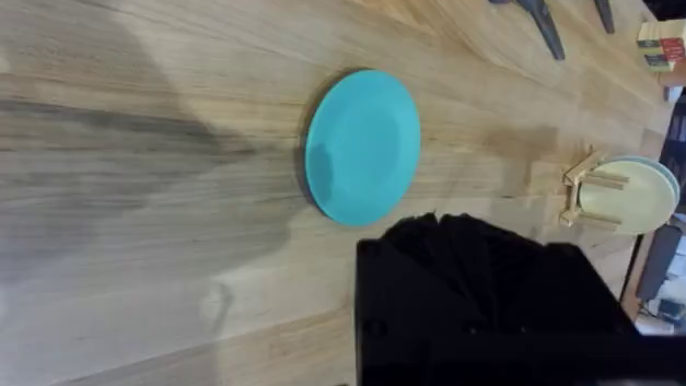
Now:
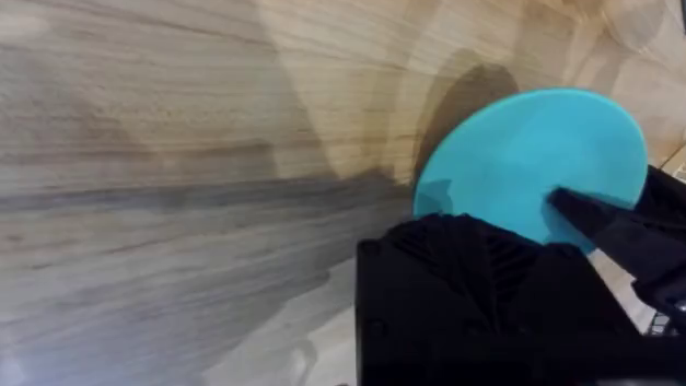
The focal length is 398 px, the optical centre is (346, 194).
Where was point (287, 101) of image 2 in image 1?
[184, 64]
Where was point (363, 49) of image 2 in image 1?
[242, 36]
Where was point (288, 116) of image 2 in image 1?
[185, 75]
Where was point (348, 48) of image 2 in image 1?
[230, 34]
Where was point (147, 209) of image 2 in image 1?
[81, 123]
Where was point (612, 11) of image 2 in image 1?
[468, 32]
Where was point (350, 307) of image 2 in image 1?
[252, 239]
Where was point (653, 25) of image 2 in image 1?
[516, 48]
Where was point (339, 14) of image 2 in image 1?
[221, 11]
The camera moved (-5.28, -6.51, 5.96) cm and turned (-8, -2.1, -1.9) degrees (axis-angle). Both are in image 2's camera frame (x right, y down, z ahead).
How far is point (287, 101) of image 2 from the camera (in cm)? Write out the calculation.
In image 1: (184, 64)
Lens distortion: small
With the camera's turn undone = (184, 64) rotated by (8, 2.1, 1.9) degrees = (197, -4)
Disparity in y = -4 - 101 = -105 px
Pixels from centre = -4 - 194 = -198 px
Depth = (focal length * move down - pixels from centre * move ahead) / disparity = (398 * (-6.51) - (-198) * 5.96) / (-105) = (-2590.98 - (-1180.08)) / (-105) = -1410.9 / (-105) = 13.4 cm
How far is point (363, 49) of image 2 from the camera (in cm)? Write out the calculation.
In image 1: (242, 36)
Lens distortion: small
With the camera's turn undone = (242, 36) rotated by (8, 2.1, 1.9) degrees = (257, -34)
Disparity in x = 257 - 363 = -106 px
Pixels from centre = 257 - 346 = -89 px
Depth = (focal length * move right - pixels from centre * move ahead) / disparity = (398 * (-5.28) - (-89) * 5.96) / (-106) = (-2101.44 - (-530.44)) / (-106) = -1571 / (-106) = 14.8 cm
